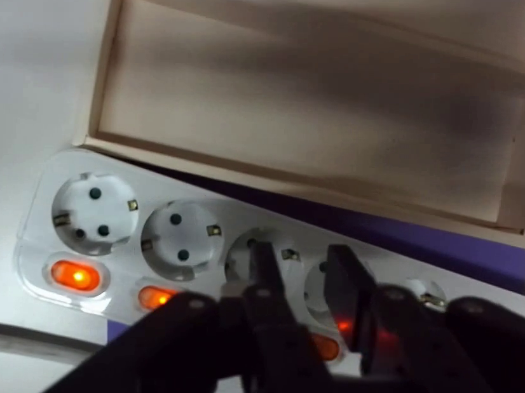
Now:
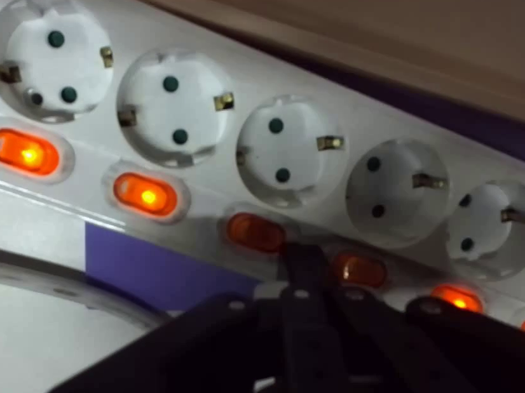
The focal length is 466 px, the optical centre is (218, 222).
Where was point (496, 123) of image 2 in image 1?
[416, 228]
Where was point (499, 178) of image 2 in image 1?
[412, 277]
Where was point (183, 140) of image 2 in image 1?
[185, 257]
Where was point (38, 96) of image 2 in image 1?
[81, 231]
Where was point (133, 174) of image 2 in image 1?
[152, 287]
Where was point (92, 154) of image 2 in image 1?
[123, 274]
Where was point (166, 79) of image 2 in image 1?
[173, 216]
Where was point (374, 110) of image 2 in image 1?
[319, 234]
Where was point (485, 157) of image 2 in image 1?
[400, 264]
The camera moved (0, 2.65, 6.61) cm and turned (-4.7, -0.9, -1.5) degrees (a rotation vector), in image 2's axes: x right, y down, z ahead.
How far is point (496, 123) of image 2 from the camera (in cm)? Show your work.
In image 1: (416, 228)
Lens distortion: small
Corrected for the turn = (416, 228) rotated by (4.7, 0.9, 1.5) degrees = (425, 195)
Disparity in y = 195 − 123 = 72 px
Pixels from centre = 195 − 222 = -27 px
Depth = (focal length × move down − pixels from centre × move ahead) / disparity = (466 × 2.65 − (-27) × 6.61) / 72 = (1234.9 − (-178.47)) / 72 = 1413.37 / 72 = 19.6 cm
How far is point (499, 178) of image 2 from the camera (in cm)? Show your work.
In image 1: (412, 277)
Lens distortion: small
Corrected for the turn = (412, 277) rotated by (4.7, 0.9, 1.5) degrees = (418, 244)
Disparity in x = 418 − 499 = -81 px
Pixels from centre = 418 − 218 = 200 px
Depth = (focal length × move right − pixels from centre × move ahead) / disparity = (466 × 0 − 200 × 6.61) / (-81) = (0 − 1322) / (-81) = -1322 / (-81) = 16.3 cm
